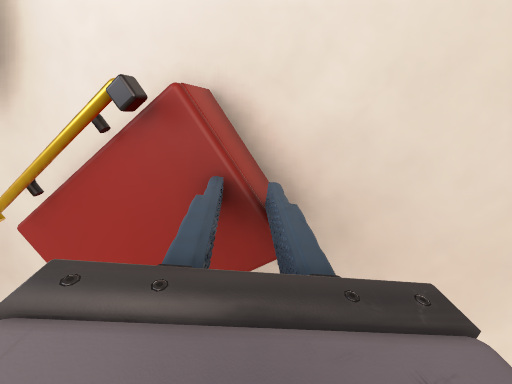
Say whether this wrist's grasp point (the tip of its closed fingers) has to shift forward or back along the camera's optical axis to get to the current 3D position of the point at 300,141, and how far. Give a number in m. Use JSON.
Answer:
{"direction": "forward", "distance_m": 0.044}

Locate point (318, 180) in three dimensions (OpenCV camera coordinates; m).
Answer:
(0.070, -0.013, 0.261)

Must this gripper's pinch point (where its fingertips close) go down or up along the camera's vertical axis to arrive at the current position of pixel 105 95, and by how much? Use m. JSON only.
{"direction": "up", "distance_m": 0.072}

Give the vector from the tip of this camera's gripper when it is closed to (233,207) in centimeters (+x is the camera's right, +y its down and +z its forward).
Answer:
(-1.0, 1.4, 0.2)

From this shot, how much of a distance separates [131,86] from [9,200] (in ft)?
0.628

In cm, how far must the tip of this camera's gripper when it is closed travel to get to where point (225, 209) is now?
2.4

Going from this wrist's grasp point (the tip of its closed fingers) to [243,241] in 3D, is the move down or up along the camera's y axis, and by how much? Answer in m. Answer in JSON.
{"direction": "down", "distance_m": 0.046}

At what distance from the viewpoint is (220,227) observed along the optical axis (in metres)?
0.219

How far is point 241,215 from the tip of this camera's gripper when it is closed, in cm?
2.2

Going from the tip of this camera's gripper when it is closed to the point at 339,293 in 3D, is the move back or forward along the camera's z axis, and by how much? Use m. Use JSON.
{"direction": "back", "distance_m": 0.134}

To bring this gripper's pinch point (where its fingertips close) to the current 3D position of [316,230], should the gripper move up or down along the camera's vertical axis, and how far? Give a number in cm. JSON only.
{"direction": "down", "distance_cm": 4.6}

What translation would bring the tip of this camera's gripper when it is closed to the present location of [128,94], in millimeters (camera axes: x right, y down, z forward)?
(-81, -70, -41)

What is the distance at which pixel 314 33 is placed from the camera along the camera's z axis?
0.718 ft

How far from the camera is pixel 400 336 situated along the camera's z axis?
62mm

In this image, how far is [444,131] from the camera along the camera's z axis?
22.2 centimetres

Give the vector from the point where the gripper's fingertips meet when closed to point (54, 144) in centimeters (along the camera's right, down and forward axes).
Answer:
(-16.1, -4.0, -1.0)

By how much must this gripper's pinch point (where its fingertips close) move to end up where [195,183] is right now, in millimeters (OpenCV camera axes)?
(-45, -8, 2)

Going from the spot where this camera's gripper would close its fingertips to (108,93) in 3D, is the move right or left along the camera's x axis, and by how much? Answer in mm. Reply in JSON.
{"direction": "left", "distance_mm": 98}
